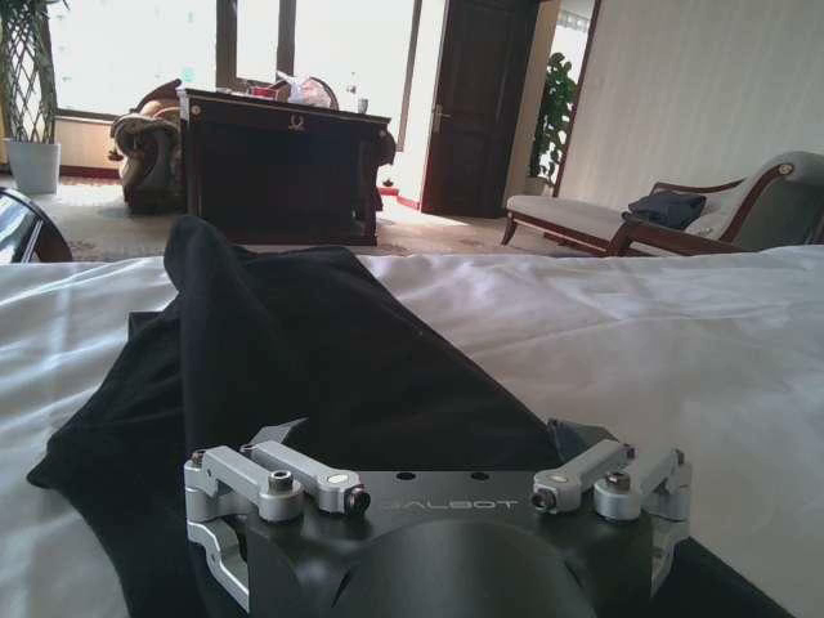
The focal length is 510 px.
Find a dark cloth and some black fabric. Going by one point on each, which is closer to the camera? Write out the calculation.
Dark cloth: pixel (267, 340), depth ≈ 26.1 cm
Black fabric: pixel (667, 209), depth ≈ 296.1 cm
Compare the depths: 26.1 < 296.1
Answer: dark cloth
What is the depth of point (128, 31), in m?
4.279
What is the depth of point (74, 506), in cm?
18.4
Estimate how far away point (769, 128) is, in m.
2.991
